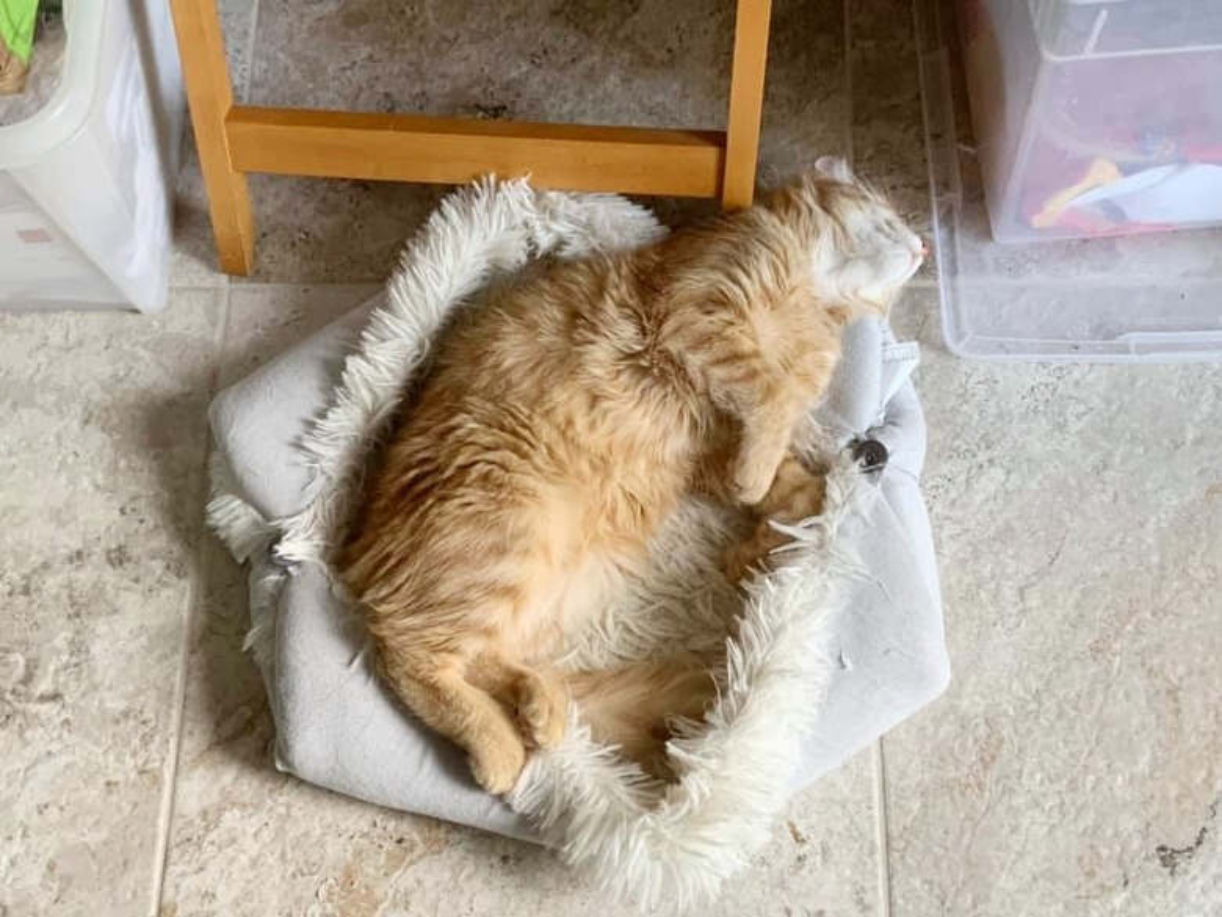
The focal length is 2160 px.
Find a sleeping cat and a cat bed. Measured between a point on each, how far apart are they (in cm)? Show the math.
Sleeping cat: at (602, 461), depth ≈ 138.2 cm
Cat bed: at (766, 634), depth ≈ 137.3 cm
Gap across the image ≈ 15.2 cm
Depth gap = 138.2 − 137.3 = 0.9 cm
Distance = √(gap across the image² + depth gap²) = √(15.2² + 0.9²) = 15.2 cm
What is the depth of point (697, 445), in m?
1.414
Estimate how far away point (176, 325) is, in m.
1.538
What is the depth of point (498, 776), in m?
1.338
